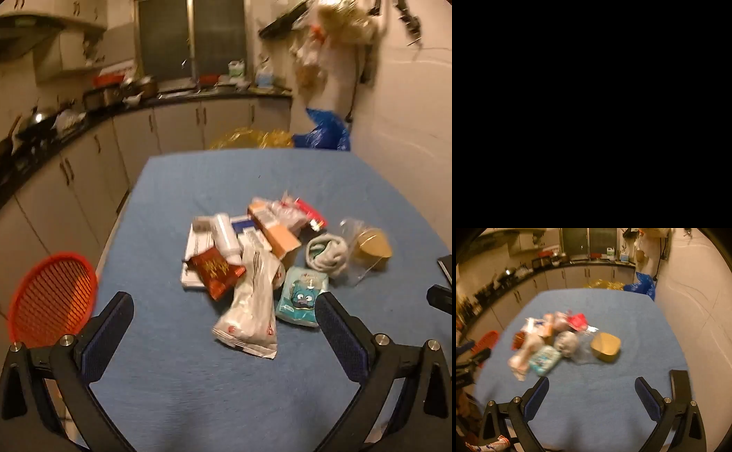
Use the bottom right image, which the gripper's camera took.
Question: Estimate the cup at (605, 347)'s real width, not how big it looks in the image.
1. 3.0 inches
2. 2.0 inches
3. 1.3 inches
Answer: 1. 3.0 inches

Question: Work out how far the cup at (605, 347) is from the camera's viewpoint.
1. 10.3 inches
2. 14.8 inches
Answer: 1. 10.3 inches

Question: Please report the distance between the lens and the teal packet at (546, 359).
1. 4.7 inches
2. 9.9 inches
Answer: 2. 9.9 inches

